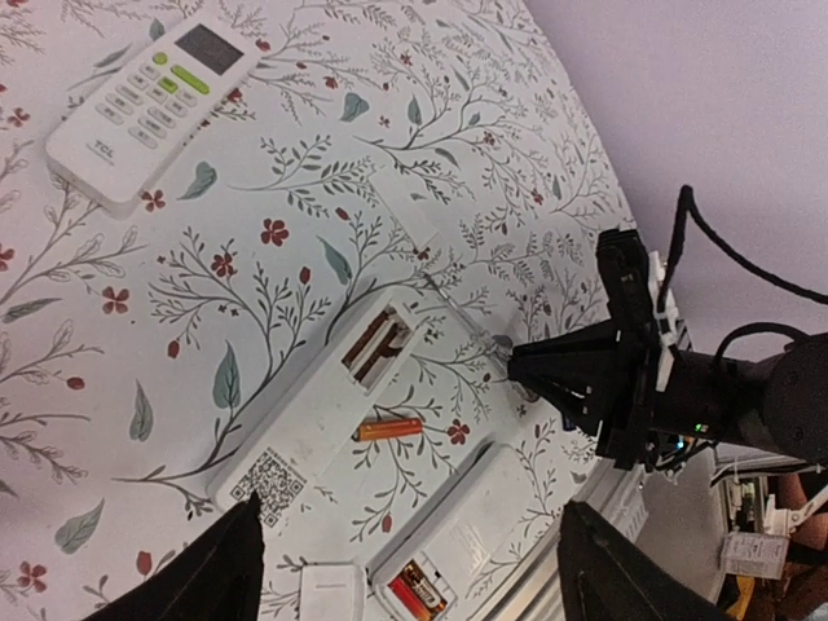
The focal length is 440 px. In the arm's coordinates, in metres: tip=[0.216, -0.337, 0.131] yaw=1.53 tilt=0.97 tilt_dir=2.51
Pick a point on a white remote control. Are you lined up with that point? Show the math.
White remote control: pixel (124, 135)
Going straight down, the gripper lands at: (256, 484)
Gap right in the image ~ -0.086 m
Gap up in the image ~ 0.152 m
Image right, in the arm's axes = (cos(yaw), sin(yaw)) = (cos(1.53), sin(1.53)) = (0.041, 0.999)
Image up, in the arm's axes = (-sin(yaw), cos(yaw)) = (-0.999, 0.041)
Move = gap right * image right + gap up * image up = -0.086 * (0.041, 0.999) + 0.152 * (-0.999, 0.041) = (-0.155, -0.080) m
Goal = tip + move = (0.216, -0.337) + (-0.155, -0.080) = (0.061, -0.417) m
Distance to move = sqrt((-0.155)**2 + (-0.080)**2) = 0.174 m
Lined up (within 0.02 m)? 0.174 >= 0.02, so no
